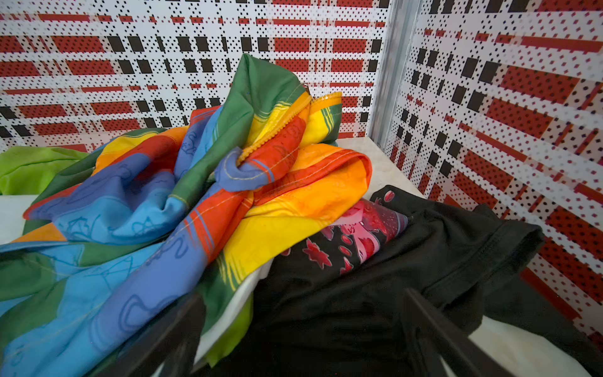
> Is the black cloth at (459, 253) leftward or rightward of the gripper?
right
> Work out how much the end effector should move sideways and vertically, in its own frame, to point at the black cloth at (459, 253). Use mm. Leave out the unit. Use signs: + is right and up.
[155, -64]
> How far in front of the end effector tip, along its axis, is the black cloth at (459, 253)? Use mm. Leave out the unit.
95
